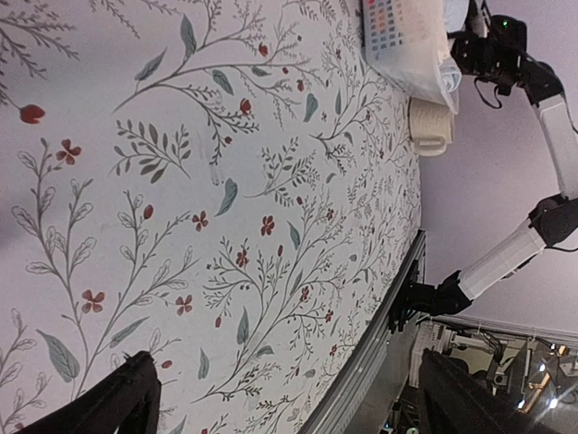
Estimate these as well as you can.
Operator: What depth would a depth sensor at the camera report for the spot at pixel x=78, y=167? No need to be exact.
Robot: 126 mm
Operator: Which is closest to the camera between the spot at pixel x=415, y=152 and the spot at pixel x=465, y=296?
Robot: the spot at pixel x=465, y=296
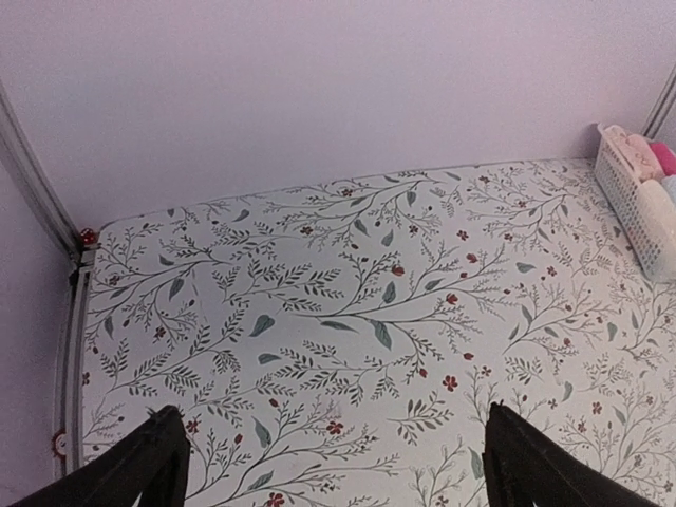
Operator: What depth would a depth sensor at the camera report for the spot at pixel x=331, y=350? No need to be exact.
Robot: 365 mm
Operator: Which is closest to the camera between the spot at pixel x=558, y=77 and the spot at pixel x=61, y=319?
Robot: the spot at pixel x=61, y=319
